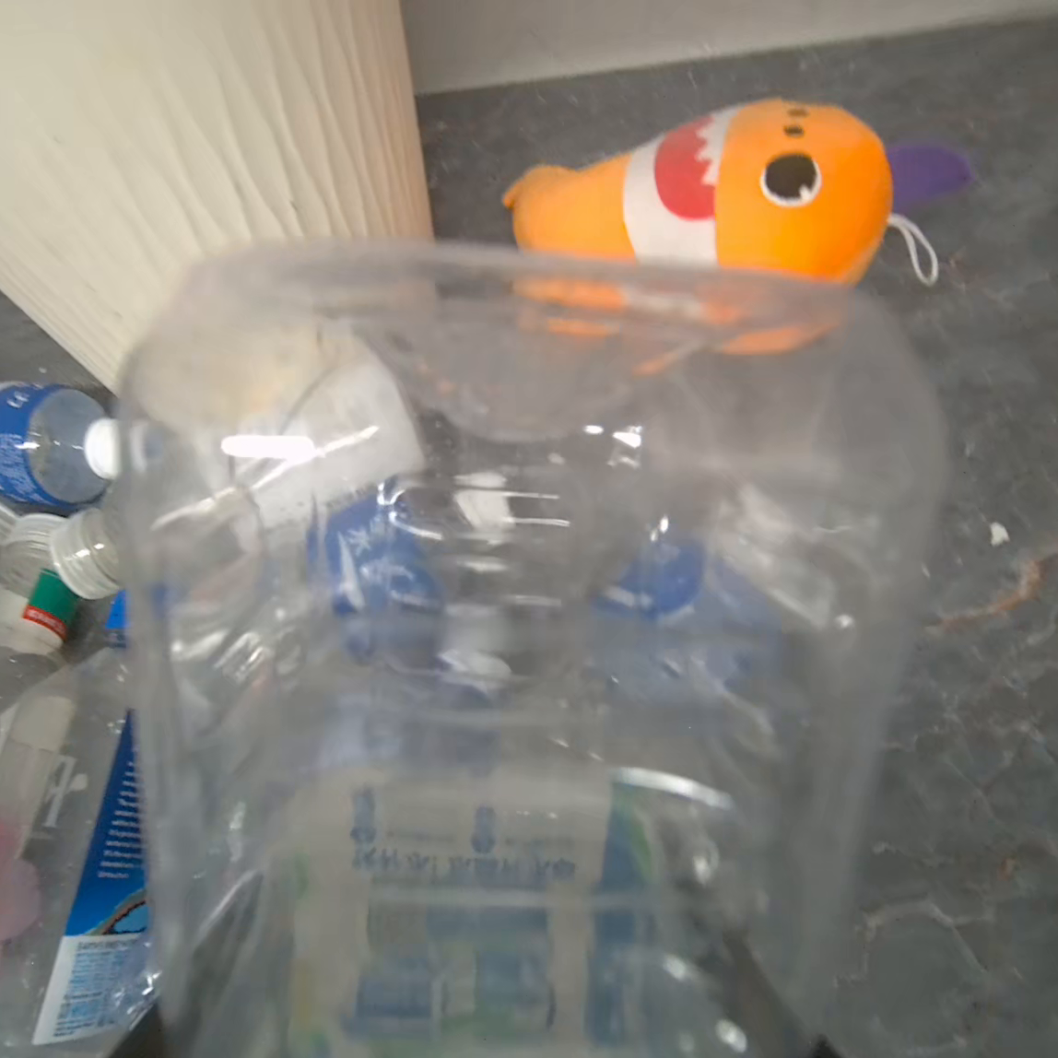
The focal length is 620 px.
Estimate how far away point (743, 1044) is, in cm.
6.5
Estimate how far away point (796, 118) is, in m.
0.273
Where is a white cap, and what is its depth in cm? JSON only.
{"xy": [101, 435], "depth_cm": 33.7}
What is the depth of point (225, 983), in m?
0.072
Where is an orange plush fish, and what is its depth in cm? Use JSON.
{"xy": [765, 186], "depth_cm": 27.0}
